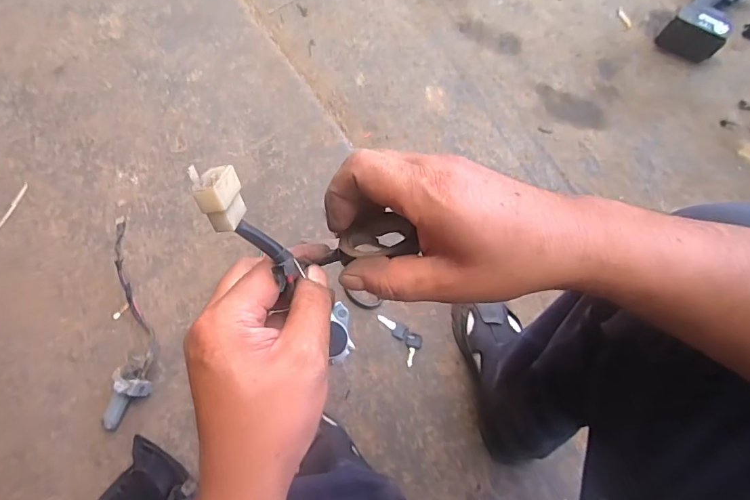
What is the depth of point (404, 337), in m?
0.75
